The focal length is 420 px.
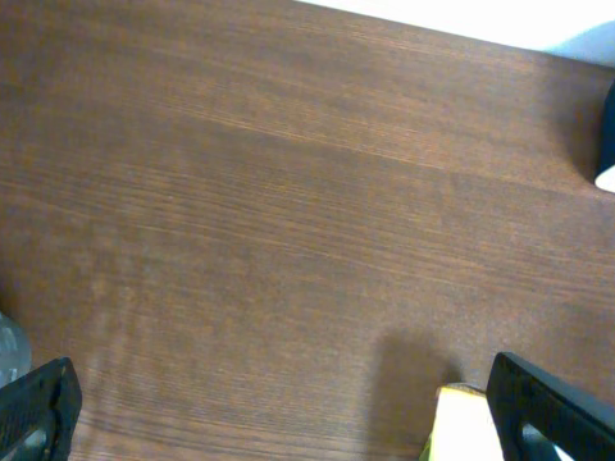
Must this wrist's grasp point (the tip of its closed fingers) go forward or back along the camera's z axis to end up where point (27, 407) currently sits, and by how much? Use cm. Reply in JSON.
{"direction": "back", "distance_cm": 2.1}

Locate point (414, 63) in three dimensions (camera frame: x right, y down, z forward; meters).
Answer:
(0.106, -0.166, 0.418)

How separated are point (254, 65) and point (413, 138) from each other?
0.546ft

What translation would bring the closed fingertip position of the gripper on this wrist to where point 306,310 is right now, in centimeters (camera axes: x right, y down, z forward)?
(0.5, 3.3, 25.4)

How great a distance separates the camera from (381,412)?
0.34m

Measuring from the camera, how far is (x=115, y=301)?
0.33 m

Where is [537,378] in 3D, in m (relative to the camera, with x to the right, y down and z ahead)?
(0.045, 0.029, 0.083)

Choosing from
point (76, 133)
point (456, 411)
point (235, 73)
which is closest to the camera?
point (456, 411)

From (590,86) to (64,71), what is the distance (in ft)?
1.70

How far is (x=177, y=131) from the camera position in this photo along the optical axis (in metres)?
0.37

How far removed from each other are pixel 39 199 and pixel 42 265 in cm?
5.8

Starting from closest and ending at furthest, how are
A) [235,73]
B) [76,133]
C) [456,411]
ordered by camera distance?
[456,411] → [76,133] → [235,73]

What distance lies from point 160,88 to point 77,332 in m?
0.22

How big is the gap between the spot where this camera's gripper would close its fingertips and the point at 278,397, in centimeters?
25.6

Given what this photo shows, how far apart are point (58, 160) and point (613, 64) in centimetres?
55.4

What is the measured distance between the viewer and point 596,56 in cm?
43.9

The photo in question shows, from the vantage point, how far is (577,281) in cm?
38.9

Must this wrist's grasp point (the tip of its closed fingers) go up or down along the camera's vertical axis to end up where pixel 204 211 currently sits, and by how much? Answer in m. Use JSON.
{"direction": "up", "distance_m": 0.050}

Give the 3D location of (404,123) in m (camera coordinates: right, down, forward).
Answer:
(0.092, -0.102, 0.402)

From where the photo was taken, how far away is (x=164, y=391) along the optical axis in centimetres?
32.0

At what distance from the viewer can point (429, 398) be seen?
0.35 meters

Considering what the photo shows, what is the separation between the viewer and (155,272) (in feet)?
1.11

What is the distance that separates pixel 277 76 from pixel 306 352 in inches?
10.03

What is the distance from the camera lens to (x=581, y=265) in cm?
39.2

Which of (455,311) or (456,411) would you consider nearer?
(456,411)

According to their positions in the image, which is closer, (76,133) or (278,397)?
(278,397)

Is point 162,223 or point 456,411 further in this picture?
point 162,223
